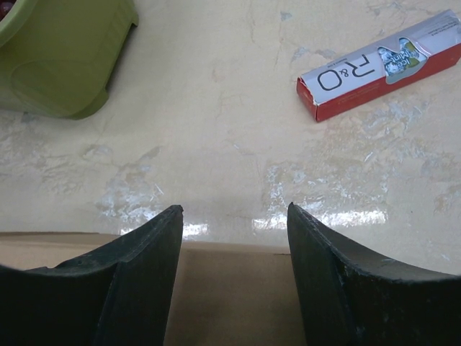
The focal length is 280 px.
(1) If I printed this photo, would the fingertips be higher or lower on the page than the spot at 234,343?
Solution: higher
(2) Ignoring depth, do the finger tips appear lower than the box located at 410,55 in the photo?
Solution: yes
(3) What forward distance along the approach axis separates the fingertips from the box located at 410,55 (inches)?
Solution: roughly 8.8 in
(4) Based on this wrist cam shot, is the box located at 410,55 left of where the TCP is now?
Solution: no
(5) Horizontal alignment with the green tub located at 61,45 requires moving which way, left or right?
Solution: left
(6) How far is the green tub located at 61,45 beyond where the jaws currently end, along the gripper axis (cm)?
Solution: roughly 23.9 cm
